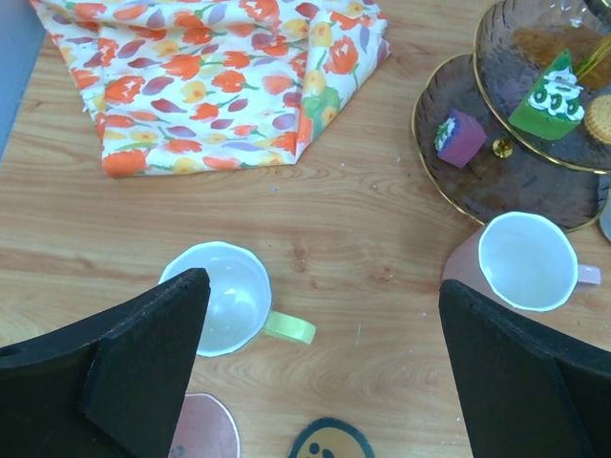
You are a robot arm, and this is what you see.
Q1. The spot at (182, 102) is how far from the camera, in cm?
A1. about 47.2cm

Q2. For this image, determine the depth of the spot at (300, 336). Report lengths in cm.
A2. about 30.5cm

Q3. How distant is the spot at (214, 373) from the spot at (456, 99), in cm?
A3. about 39.3cm

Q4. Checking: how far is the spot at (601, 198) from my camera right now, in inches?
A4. about 17.2in

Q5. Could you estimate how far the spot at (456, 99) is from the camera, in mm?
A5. about 467mm

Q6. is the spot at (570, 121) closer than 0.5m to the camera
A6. yes

